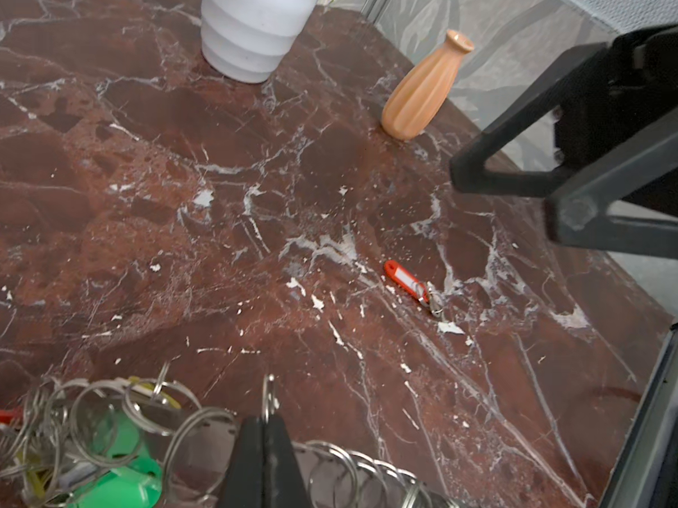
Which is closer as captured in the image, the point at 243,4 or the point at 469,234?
the point at 243,4

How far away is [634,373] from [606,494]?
0.563ft

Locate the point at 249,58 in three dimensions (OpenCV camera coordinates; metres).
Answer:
(-0.100, -0.205, 0.397)

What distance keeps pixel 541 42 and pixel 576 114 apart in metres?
0.592

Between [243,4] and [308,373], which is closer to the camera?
[308,373]

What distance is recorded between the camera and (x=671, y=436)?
17.37 inches

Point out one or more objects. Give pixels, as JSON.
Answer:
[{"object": "green key", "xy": [111, 501]}]

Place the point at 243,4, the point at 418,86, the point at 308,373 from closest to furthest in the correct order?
the point at 308,373 < the point at 243,4 < the point at 418,86

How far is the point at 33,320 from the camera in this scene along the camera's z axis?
7.40 inches

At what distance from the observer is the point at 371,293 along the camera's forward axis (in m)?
0.342

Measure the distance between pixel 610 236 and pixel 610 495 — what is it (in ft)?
1.038

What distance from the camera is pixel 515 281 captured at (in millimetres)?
473

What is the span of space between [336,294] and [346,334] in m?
0.032

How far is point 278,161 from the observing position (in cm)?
37.7

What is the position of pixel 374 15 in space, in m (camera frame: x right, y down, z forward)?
(0.071, -0.479, 0.810)

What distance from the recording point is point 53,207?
0.741 ft

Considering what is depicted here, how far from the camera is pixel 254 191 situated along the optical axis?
1.103ft

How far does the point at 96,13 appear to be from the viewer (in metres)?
0.360
